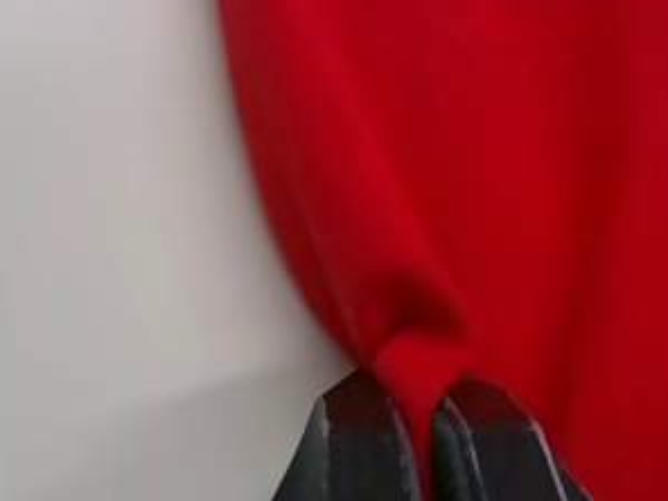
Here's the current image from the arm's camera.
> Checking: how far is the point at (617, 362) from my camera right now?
97 millimeters
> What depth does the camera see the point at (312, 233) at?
101 millimeters
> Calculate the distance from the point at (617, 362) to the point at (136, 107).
67 millimeters
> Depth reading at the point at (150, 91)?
117 millimeters
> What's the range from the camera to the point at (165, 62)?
120 millimeters
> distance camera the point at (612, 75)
122 millimeters
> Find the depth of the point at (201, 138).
115 millimeters
